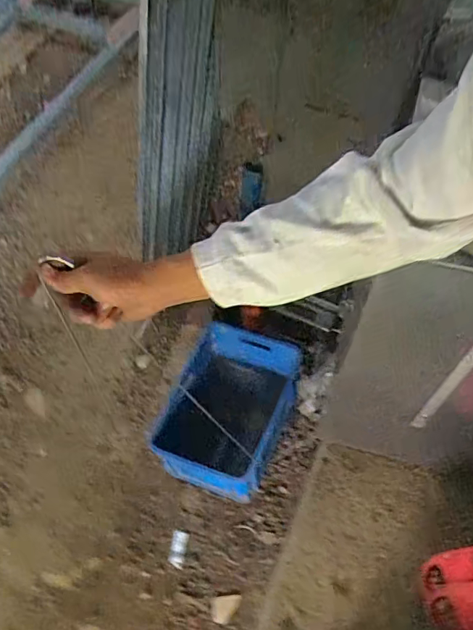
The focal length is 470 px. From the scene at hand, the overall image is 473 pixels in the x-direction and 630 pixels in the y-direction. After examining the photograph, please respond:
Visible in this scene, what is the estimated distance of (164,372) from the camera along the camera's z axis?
1.94m

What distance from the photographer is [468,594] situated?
921mm

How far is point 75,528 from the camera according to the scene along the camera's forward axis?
149.8 cm

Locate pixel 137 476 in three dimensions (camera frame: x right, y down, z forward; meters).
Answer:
(-0.368, 0.612, 1.648)

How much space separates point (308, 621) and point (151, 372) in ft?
3.88

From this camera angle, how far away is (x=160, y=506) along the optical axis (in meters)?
1.55

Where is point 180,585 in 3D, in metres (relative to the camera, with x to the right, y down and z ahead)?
(-0.186, 0.885, 1.354)

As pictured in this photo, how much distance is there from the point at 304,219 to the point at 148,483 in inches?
55.82

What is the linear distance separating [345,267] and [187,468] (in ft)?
3.83

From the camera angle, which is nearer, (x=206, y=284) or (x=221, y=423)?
(x=206, y=284)

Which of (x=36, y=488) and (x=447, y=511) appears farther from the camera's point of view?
(x=36, y=488)

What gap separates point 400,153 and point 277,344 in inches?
50.51

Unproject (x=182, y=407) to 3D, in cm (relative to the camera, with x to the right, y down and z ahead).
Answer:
(-19.0, 34.4, 163.4)

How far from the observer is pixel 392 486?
1184 millimetres

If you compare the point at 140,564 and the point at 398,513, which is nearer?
the point at 398,513

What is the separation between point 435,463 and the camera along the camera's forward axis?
121.9 centimetres

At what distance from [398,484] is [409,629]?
14.45 inches

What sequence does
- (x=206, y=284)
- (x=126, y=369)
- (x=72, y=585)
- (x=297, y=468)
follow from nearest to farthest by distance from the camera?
1. (x=206, y=284)
2. (x=72, y=585)
3. (x=297, y=468)
4. (x=126, y=369)

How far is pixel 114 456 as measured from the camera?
1710 mm

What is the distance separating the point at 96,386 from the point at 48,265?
4.722ft

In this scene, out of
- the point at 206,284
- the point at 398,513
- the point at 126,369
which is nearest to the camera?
the point at 206,284

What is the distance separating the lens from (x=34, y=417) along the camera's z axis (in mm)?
1800

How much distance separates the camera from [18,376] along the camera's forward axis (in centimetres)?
185.1
